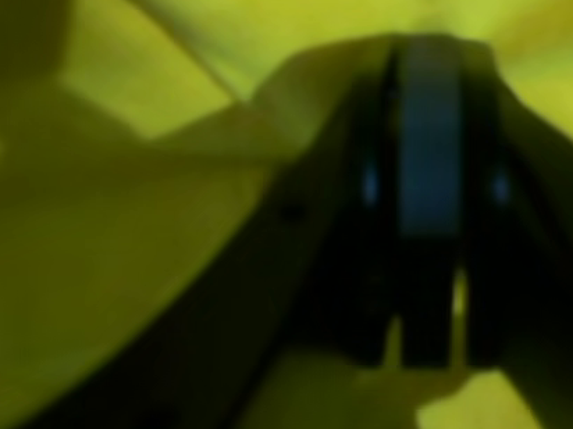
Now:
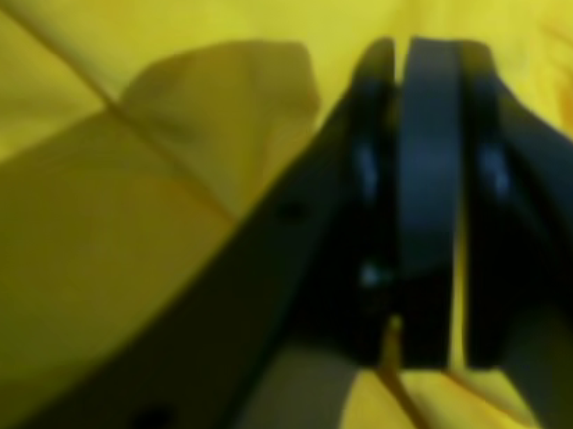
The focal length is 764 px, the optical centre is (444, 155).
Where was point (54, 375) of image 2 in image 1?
hidden
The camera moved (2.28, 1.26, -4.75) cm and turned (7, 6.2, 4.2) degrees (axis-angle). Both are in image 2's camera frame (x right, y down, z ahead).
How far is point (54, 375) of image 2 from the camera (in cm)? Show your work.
In image 1: hidden, so can't triangulate
Depth ≈ 15.2 cm
